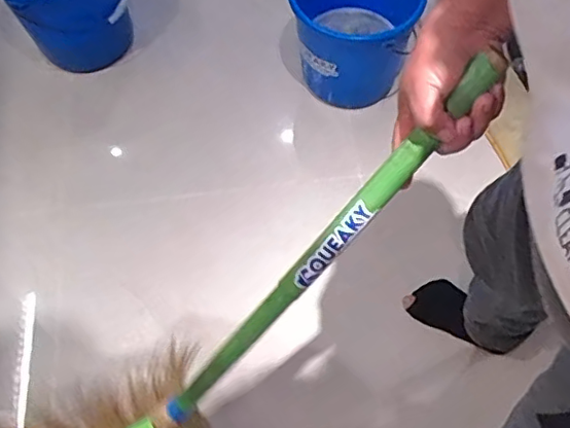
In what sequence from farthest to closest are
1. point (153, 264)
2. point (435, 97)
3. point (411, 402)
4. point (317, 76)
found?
point (317, 76), point (153, 264), point (411, 402), point (435, 97)

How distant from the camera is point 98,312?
43.68 inches

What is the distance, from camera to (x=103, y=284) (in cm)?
114.4

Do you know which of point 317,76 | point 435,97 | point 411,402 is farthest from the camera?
point 317,76

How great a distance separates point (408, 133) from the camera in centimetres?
46.4

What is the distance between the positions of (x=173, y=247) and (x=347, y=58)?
1.717 feet

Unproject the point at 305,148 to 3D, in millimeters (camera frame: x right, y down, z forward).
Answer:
(45, -143, 1295)

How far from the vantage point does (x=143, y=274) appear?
116.4 cm

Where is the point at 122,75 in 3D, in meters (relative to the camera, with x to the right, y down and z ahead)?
(-0.401, -0.345, 1.495)

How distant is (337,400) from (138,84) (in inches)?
38.14

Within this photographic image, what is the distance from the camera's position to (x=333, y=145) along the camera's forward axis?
1.303 m

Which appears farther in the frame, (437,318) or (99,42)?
(99,42)

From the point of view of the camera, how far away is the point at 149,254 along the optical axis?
1.189 m

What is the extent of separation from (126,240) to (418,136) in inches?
34.28

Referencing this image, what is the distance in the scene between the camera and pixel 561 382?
1.851 feet

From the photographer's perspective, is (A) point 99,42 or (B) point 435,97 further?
(A) point 99,42

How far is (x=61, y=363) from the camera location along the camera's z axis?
1.023 meters

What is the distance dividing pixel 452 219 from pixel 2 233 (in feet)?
2.955

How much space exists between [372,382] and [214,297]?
336mm

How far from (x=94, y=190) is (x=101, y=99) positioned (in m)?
0.287

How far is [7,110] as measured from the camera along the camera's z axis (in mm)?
1365

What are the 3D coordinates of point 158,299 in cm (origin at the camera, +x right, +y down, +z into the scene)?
(-23.6, 16.1, 113.8)

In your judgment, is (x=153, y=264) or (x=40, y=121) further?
(x=40, y=121)
